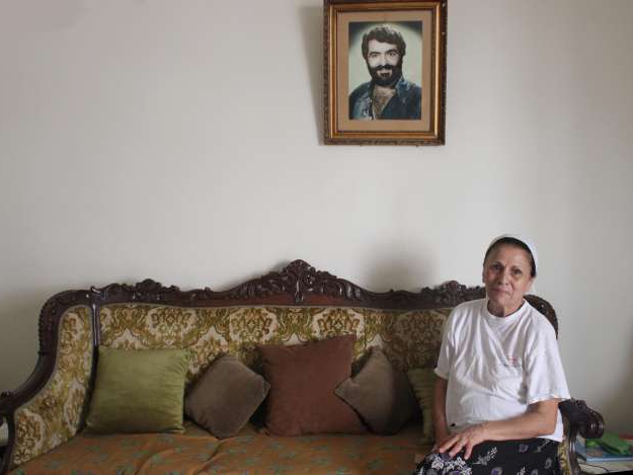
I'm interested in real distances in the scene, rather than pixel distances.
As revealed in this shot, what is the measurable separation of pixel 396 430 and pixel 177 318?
44.7 inches

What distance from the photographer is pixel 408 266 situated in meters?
2.79

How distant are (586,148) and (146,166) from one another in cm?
220

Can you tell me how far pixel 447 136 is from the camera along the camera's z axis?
2753mm

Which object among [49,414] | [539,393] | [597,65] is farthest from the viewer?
[597,65]

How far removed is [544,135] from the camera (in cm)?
274

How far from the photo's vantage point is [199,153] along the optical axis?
9.25ft

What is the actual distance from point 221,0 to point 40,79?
3.34ft

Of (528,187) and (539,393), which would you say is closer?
(539,393)

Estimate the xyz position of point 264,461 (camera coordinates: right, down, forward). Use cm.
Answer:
(-20, 85, 211)

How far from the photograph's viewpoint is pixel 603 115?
272 centimetres

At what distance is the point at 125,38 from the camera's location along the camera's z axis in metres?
2.82

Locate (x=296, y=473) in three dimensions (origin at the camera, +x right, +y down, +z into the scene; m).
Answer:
(-0.07, 0.86, 2.02)

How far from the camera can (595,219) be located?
275cm

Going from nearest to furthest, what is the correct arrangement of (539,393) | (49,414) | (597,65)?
(539,393) → (49,414) → (597,65)

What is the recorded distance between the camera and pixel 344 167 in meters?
2.78

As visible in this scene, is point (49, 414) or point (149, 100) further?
point (149, 100)

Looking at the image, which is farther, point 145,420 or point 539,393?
point 145,420

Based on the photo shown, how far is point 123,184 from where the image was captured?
2854 mm

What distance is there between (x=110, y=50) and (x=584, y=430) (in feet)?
8.93

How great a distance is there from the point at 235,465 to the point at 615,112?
2381 millimetres

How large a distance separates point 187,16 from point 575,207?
84.8 inches

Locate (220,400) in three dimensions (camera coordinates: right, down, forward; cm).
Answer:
(-42, 71, 243)
